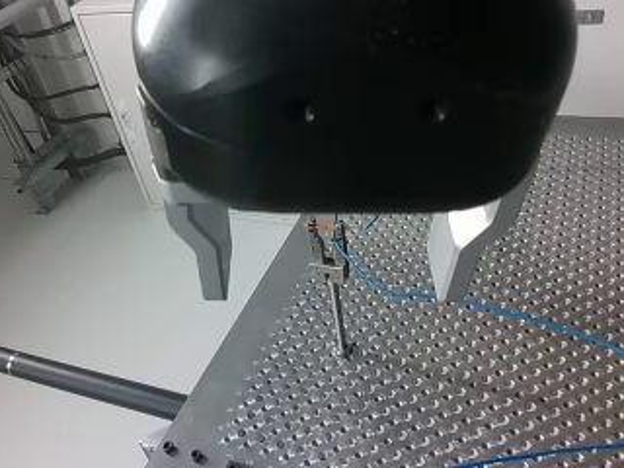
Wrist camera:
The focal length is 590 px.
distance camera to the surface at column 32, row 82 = 209.1cm
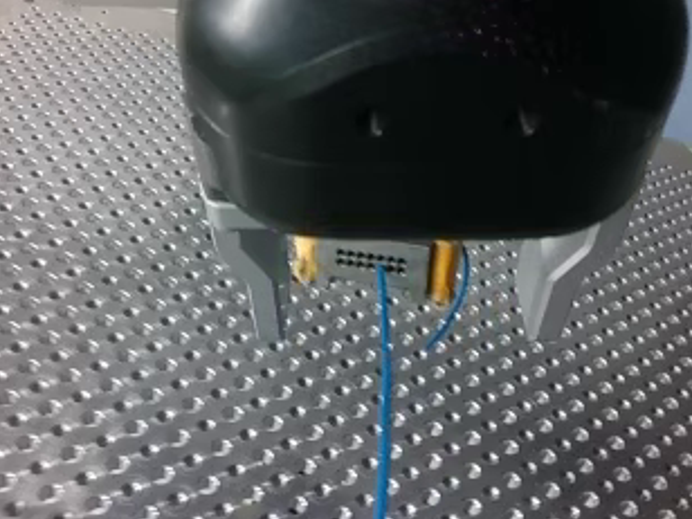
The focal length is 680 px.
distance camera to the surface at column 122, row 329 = 36.0cm
